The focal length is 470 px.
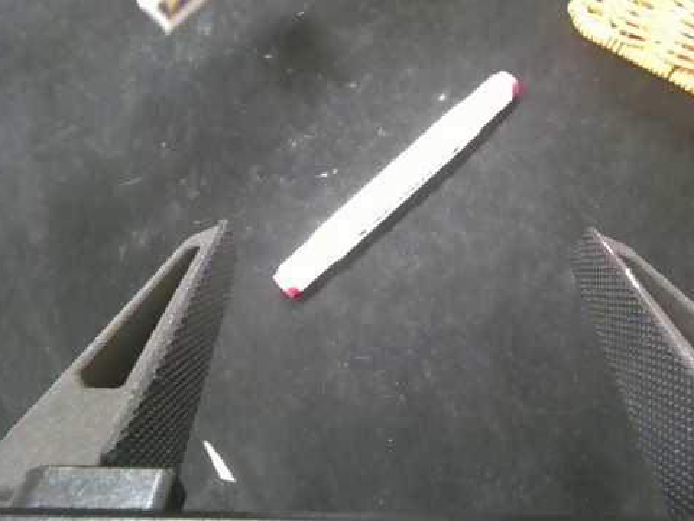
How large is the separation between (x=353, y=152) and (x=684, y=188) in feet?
0.50

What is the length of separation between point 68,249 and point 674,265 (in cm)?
30.8

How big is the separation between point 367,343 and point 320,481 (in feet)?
0.20

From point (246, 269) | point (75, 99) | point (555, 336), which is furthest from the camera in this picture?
point (75, 99)

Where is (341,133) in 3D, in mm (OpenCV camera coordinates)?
(-2, -68, 254)

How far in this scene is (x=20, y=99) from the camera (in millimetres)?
344

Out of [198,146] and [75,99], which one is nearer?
[198,146]

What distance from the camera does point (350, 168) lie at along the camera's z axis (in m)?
0.24

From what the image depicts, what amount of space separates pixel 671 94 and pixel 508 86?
0.244 feet

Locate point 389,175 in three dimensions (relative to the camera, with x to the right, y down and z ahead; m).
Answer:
(0.020, -0.040, 0.221)

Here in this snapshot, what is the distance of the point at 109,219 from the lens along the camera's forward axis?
0.908 ft

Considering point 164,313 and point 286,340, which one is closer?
point 164,313

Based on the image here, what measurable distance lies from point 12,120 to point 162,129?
0.13 meters

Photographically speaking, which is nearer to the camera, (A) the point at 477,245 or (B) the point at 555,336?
(B) the point at 555,336

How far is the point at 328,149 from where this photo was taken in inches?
9.92

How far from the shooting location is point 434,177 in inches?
8.98

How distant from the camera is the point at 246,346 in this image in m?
0.22

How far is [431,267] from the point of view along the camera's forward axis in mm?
212

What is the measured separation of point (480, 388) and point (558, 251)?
68 millimetres

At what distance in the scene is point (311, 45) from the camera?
0.935ft

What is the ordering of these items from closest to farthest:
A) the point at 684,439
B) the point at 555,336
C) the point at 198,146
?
the point at 684,439
the point at 555,336
the point at 198,146

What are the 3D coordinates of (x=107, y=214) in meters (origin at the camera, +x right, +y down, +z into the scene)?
(-0.138, -0.026, 0.279)

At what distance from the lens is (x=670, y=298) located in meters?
0.09
